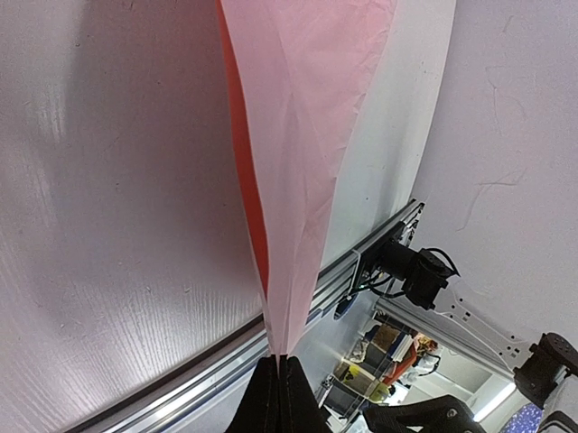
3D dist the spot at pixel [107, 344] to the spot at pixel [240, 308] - 14.0 centimeters
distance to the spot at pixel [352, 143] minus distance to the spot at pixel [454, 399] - 18.3 centimeters
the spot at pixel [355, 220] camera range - 43.3 centimeters
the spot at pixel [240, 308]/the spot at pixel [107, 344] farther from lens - the spot at pixel [240, 308]
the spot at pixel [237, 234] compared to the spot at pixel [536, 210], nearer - the spot at pixel [237, 234]
